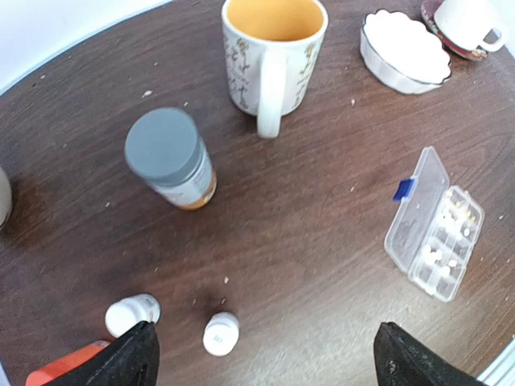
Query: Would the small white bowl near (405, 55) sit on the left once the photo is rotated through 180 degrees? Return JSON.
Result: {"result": "yes"}
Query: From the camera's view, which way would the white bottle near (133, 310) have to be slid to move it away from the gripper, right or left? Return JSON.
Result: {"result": "left"}
